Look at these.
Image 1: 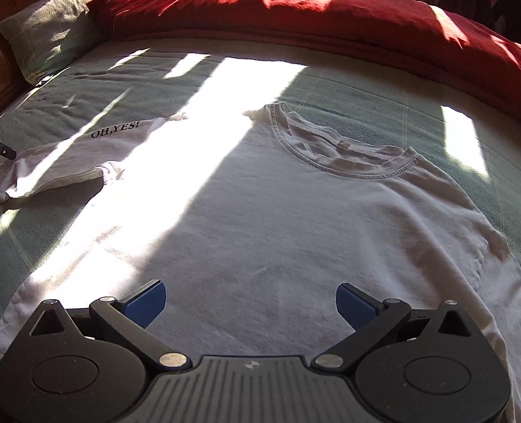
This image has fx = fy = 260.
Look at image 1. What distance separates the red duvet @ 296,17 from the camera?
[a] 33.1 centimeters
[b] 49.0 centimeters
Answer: [b]
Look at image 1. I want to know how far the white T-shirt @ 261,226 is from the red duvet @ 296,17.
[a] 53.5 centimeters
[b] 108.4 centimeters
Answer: [a]
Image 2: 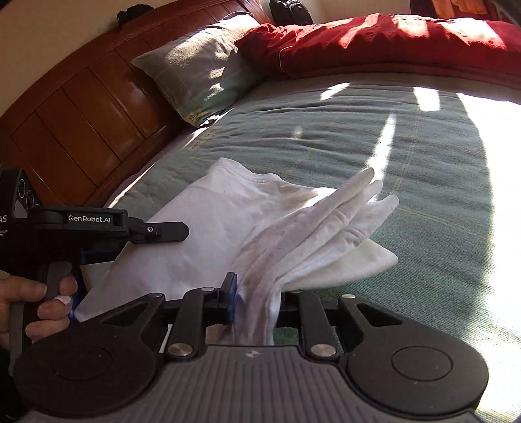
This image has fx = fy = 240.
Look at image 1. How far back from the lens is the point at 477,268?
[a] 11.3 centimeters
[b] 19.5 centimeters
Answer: [b]
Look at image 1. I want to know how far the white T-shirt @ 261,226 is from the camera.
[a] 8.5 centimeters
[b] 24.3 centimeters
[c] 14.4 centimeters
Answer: [b]
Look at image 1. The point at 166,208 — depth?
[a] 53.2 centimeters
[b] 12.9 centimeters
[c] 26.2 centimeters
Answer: [c]
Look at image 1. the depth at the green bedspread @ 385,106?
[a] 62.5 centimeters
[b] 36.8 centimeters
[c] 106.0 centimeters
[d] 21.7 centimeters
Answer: [b]
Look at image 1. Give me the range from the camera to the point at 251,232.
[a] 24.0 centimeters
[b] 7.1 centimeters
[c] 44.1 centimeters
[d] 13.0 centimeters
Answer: [a]
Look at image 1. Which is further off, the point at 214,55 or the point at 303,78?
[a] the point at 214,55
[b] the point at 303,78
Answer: [a]
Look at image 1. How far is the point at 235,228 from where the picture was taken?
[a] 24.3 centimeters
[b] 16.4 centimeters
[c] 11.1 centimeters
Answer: [a]
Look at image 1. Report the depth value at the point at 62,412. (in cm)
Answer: 2.9 centimeters.
